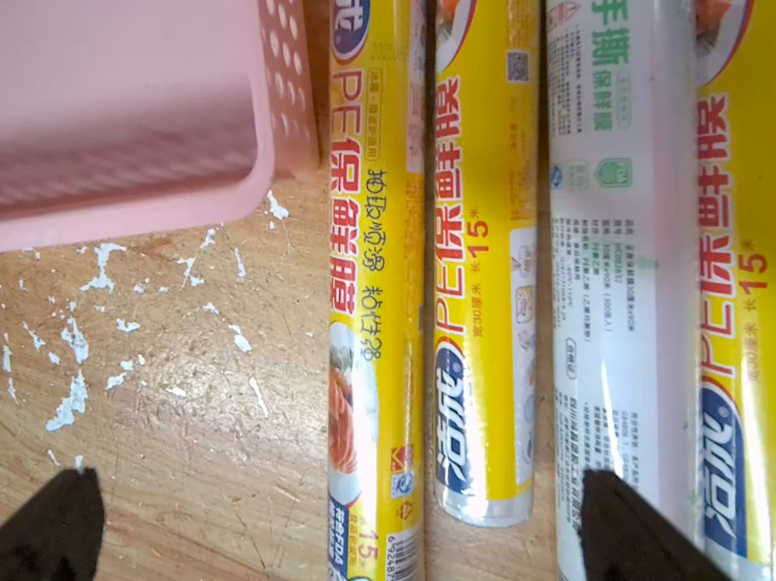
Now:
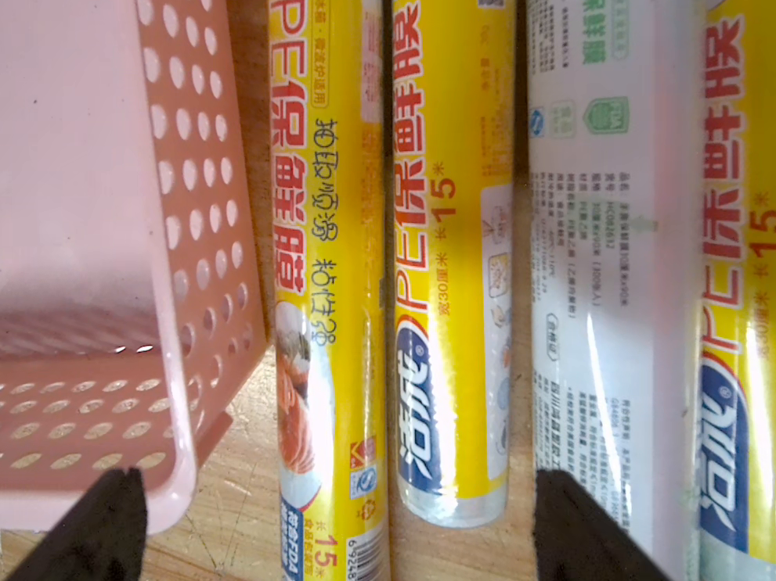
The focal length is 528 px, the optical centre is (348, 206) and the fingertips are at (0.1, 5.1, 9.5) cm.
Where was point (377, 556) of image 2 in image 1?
[414, 555]
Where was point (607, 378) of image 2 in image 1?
[617, 394]
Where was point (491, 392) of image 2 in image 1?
[518, 404]
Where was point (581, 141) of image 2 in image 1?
[593, 192]
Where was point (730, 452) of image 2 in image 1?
[730, 466]
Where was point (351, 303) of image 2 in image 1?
[395, 325]
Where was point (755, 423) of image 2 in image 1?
[749, 439]
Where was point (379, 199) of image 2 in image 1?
[420, 237]
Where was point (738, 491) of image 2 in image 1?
[738, 501]
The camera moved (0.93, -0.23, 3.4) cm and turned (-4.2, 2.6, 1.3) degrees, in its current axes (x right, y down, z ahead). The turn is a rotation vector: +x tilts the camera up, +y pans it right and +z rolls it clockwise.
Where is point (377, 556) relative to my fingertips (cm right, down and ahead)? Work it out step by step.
Match in image 1: (414, 555)
Lens distortion: small
With the camera's turn undone = (414, 555) rotated by (4.2, -2.6, -1.3) degrees = (395, 499)
Parallax in y = 499 - 556 = -57 px
Pixels from centre = 499 - 206 = 293 px
Depth = (focal length · move down - pixels from centre · move ahead) / parallax = (528 · (-0.23) - 293 · 3.4) / (-57) = (-121.44 - 996.2) / (-57) = -1117.64 / (-57) = 19.6 cm
Right of the camera ≈ 1.1 cm
Down from the camera ≈ 12.1 cm
From the fingertips = (right, down, depth) - fingertips = (1.1, 12.1, 19.6) - (0.1, 5.1, 9.5) = (1.0, 7.0, 10.1) cm
Is that point where the fingertips would close? no
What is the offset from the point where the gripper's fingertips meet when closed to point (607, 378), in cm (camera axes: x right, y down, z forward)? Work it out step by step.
Match in image 1: (617, 394)
Lens distortion: small
With the camera's turn undone = (617, 394) rotated by (4.2, -2.6, -1.3) degrees = (585, 342)
Parallax in y = 342 - 378 = -36 px
Pixels from centre = 342 - 206 = 136 px
Depth = (focal length · move down - pixels from centre · move ahead) / parallax = (528 · (-0.23) - 136 · 3.4) / (-36) = (-121.44 - 462.4) / (-36) = -583.84 / (-36) = 16.2 cm
Right of the camera ≈ 8.0 cm
Down from the camera ≈ 4.9 cm
From the fingertips = (right, down, depth) - fingertips = (8.0, 4.9, 16.2) - (0.1, 5.1, 9.5) = (7.9, -0.2, 6.7) cm
Is that point where the fingertips would close? no
